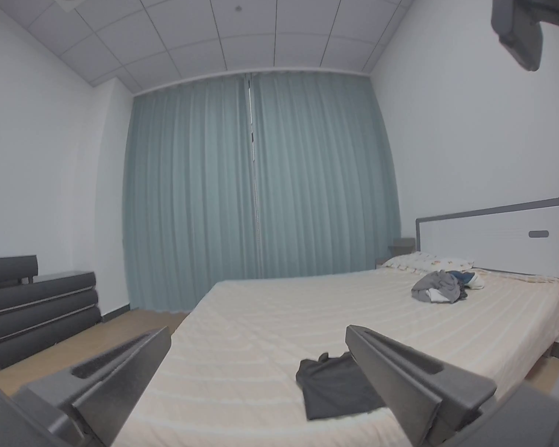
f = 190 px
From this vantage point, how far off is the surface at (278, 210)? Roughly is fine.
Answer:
About 80 in.
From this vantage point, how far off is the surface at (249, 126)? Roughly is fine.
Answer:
About 82 in.
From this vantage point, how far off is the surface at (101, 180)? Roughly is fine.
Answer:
About 61 in.
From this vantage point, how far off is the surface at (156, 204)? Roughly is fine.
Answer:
About 75 in.
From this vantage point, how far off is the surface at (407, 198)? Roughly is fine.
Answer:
About 78 in.
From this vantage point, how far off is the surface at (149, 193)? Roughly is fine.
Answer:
About 76 in.
